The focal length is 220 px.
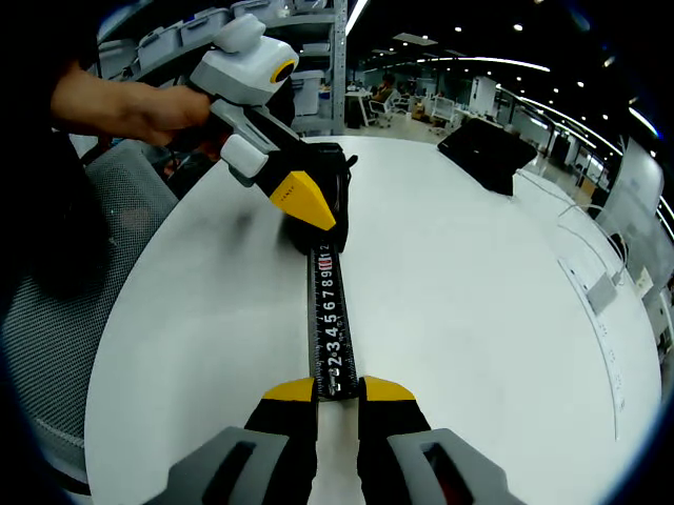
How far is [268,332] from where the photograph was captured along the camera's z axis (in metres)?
0.15

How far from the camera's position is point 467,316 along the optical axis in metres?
0.16

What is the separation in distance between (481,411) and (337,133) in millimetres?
1087

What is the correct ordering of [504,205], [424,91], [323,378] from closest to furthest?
[323,378] < [504,205] < [424,91]

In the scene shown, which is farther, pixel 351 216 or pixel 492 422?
pixel 351 216

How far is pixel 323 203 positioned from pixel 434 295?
0.12 m

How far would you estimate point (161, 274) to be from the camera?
185mm

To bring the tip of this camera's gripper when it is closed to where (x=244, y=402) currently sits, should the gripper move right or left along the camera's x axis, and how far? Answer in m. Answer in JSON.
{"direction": "left", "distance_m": 0.065}

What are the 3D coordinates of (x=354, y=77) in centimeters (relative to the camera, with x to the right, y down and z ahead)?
(33.6, -418.7, 356.1)

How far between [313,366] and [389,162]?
377mm

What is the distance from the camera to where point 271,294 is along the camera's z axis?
17.5 cm

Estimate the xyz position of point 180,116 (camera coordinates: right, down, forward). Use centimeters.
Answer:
(-12.7, -12.2, 11.3)

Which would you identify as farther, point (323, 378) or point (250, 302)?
point (250, 302)

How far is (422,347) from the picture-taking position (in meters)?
0.15

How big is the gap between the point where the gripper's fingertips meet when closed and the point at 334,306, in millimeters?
40

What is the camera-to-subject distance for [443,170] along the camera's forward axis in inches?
14.65

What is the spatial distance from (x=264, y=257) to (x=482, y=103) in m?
5.87

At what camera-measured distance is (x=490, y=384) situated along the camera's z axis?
0.398ft

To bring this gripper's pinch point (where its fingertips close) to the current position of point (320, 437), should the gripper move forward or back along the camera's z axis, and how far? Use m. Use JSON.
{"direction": "back", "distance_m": 0.021}

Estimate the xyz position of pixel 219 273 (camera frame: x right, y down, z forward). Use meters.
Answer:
(-0.112, 0.005, 0.188)

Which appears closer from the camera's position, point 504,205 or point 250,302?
point 250,302

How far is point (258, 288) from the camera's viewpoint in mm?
178

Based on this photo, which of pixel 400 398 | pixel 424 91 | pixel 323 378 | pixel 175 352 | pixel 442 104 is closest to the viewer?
pixel 400 398

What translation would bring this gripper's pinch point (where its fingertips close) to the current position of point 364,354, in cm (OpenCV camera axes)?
(1.4, -0.3, 1.8)

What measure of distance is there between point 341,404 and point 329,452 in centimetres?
3.3

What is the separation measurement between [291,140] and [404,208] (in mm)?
158

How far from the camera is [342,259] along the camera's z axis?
7.96 inches
